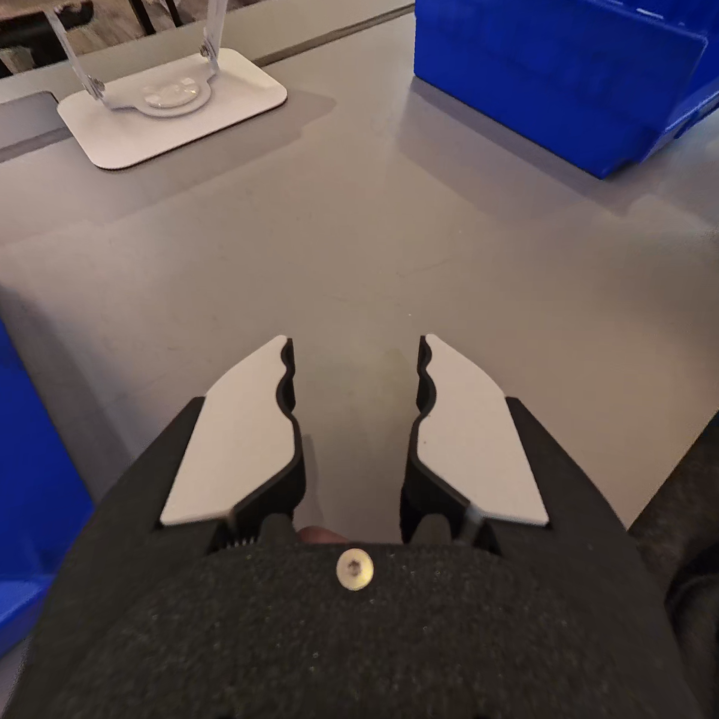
Depth of the surface at (658, 146) from the viewer (m)?
Answer: 0.261 m
Would you say the surface at (478, 54) or the surface at (493, 512) is farther from the camera?
Answer: the surface at (478, 54)
Between the surface at (524, 312) and the surface at (211, 409), which is nearer the lens?
Answer: the surface at (211, 409)
distance camera the surface at (182, 327)
Use m.
Answer: 0.223 m
How far is it from the surface at (478, 54) over to the surface at (524, 312) (m)?
Answer: 0.284 m
What is the distance between the camera and the surface at (89, 3) (m)?
Answer: 1.136 m
Measure the straight-line distance from the surface at (658, 146) to the surface at (182, 327). Use m.
Answer: 0.423 m
